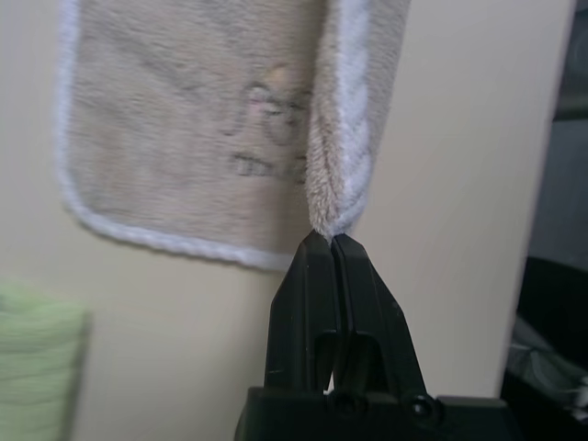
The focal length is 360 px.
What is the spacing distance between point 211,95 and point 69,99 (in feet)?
0.232

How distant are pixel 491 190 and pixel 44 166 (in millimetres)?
232

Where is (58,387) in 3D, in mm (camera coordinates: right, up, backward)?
(-117, -82, -180)

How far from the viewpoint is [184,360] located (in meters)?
0.198

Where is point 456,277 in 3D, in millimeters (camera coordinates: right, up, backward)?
(85, -29, -190)

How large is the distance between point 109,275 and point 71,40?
4.69 inches

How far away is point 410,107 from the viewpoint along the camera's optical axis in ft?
0.602

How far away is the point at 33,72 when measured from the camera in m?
0.184

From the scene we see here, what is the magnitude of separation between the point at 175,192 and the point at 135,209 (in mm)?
22

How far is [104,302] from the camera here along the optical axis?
0.197 m

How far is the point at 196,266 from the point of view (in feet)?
0.632

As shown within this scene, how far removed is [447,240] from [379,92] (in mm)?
83

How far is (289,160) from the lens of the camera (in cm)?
18.7

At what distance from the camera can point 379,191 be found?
7.43 inches

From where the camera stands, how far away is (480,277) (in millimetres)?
189

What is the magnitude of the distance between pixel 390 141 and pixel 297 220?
63 mm

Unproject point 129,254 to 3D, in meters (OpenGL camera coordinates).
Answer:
(-0.088, -0.017, -0.194)

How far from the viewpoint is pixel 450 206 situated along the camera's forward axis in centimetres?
18.7
